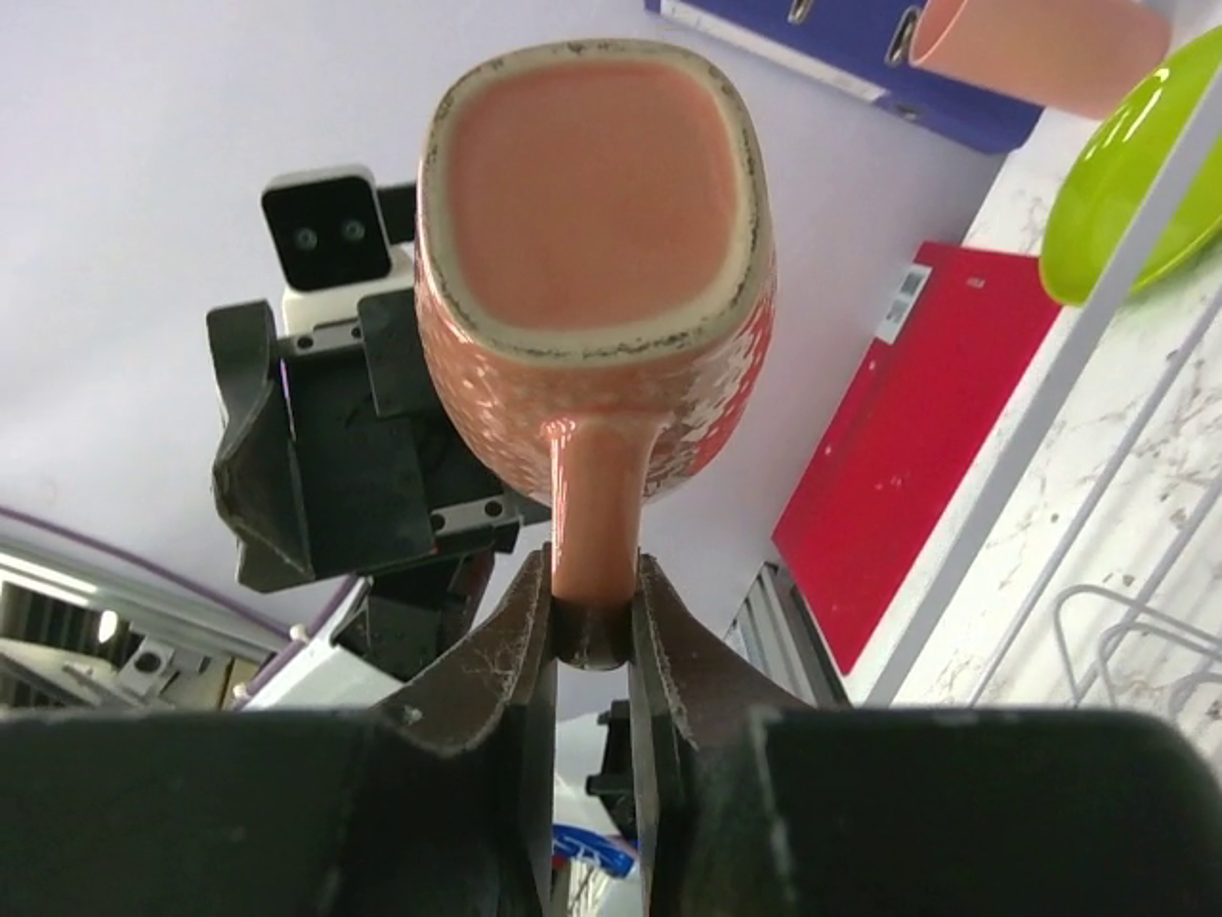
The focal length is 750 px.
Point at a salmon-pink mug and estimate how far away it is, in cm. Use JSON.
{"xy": [596, 276], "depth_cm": 8.8}
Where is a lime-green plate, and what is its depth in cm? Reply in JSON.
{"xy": [1114, 172], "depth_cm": 43.2}
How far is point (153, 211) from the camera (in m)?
0.66
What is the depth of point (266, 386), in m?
0.23
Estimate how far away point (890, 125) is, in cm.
63.6
